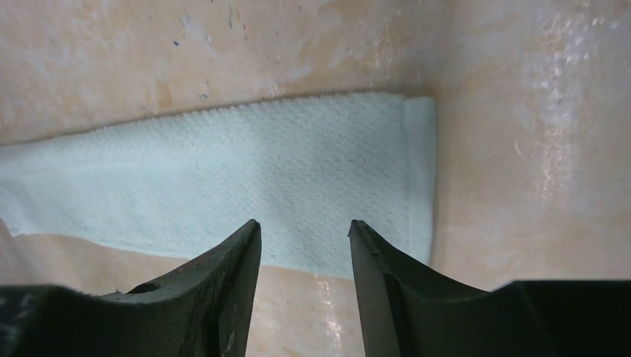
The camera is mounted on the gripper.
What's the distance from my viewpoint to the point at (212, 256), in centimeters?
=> It's about 9.8 cm away.
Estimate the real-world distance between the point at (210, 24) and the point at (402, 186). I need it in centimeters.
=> My estimate is 14.0 cm.
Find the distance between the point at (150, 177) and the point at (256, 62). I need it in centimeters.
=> It's about 14.2 cm.
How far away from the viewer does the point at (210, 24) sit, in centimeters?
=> It's about 17.9 cm away.
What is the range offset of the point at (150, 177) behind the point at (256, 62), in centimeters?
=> It's 7.9 cm deeper.
